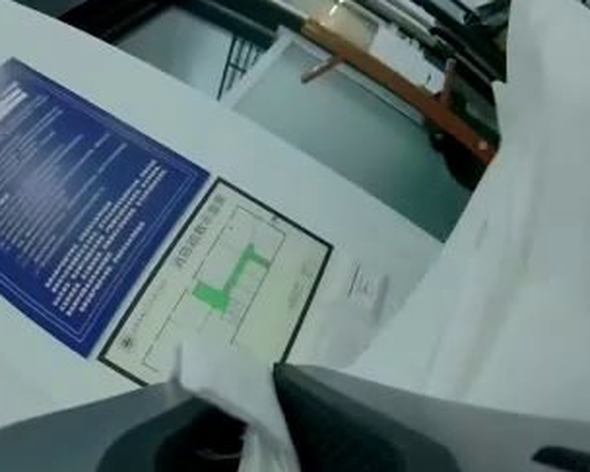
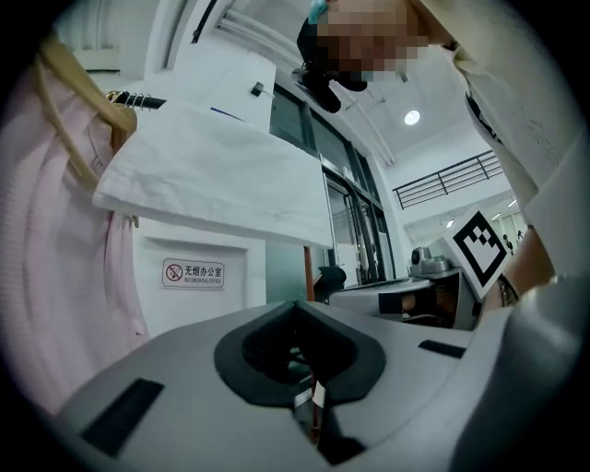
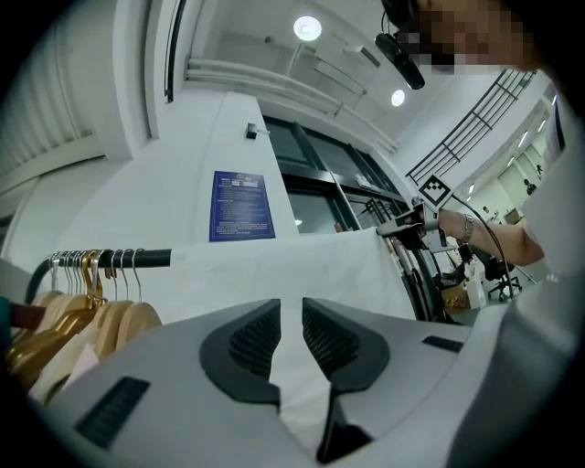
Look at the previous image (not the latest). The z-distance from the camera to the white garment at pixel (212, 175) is 18.7 cm.
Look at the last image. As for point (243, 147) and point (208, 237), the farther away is point (243, 147).
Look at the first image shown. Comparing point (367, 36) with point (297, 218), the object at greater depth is point (367, 36).
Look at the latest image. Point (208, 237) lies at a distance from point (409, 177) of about 554.1 cm.
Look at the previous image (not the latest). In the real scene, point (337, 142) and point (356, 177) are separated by 102.3 cm, point to point.
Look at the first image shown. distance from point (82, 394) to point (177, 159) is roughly 34.0 cm
